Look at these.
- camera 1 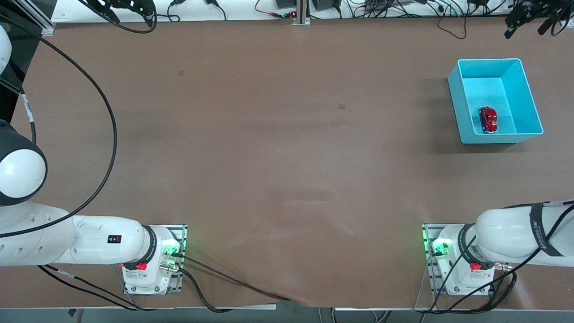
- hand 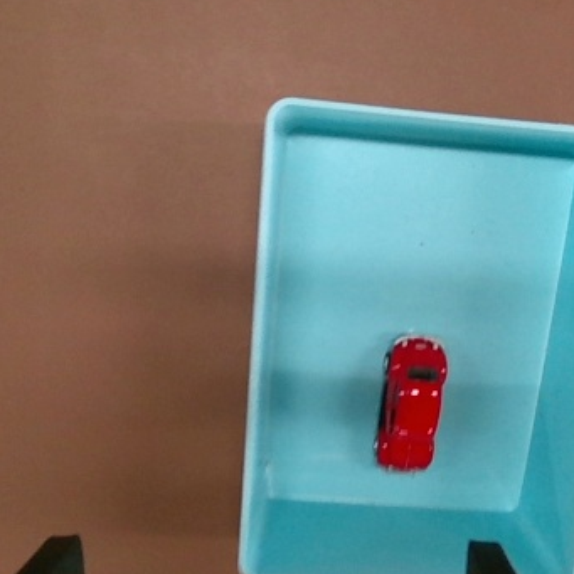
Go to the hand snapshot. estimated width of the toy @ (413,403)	4.3cm
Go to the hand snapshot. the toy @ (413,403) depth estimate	46.3cm
